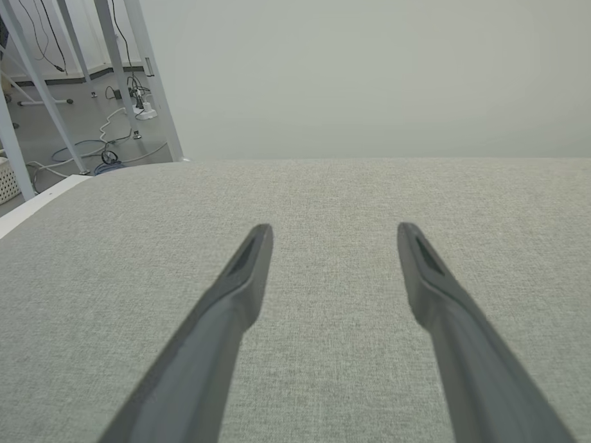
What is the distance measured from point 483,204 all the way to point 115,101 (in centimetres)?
238.5

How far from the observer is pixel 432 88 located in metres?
0.57

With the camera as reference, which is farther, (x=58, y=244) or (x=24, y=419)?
(x=58, y=244)

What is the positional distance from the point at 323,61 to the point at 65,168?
4.055ft

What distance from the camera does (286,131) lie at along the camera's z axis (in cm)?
66.1

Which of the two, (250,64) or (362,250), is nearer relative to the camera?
(362,250)

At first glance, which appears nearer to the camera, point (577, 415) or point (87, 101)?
point (577, 415)

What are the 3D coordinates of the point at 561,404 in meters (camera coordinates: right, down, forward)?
(0.145, 0.101, 0.156)

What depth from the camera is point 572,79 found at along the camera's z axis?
1.721 ft

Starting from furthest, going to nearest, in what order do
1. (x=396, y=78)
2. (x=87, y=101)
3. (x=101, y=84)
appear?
1. (x=101, y=84)
2. (x=87, y=101)
3. (x=396, y=78)

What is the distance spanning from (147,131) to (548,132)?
1.68m

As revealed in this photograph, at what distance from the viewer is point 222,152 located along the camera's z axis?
2.329 feet

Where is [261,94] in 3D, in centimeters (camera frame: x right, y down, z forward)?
(-6.8, -25.3, 62.0)

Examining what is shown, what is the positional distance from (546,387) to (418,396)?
0.242 feet

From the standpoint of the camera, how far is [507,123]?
1.937 ft

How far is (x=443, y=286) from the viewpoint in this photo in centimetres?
7.4

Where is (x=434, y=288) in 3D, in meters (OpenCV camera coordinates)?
(0.034, 0.016, 0.074)

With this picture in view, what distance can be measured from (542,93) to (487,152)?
14.4 cm

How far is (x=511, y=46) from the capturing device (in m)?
0.51

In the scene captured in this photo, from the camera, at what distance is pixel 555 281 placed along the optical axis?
215 mm

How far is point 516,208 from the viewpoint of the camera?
0.29 meters

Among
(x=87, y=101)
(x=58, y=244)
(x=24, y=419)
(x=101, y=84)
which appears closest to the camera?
(x=24, y=419)

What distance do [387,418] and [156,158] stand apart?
4.612 ft
